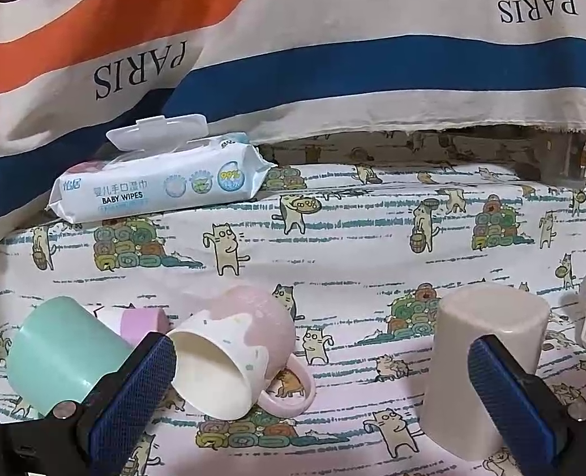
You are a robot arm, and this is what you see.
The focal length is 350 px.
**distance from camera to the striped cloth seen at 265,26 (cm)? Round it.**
32 centimeters, roughly.

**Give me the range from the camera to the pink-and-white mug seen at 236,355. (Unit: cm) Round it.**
22 centimeters.

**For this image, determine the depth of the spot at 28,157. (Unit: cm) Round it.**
Close to 25 centimeters.

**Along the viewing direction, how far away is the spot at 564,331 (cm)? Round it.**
30 centimeters from the camera.

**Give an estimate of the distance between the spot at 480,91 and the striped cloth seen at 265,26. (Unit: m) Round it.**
Straight line: 0.27 meters.

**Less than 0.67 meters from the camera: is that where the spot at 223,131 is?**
Yes

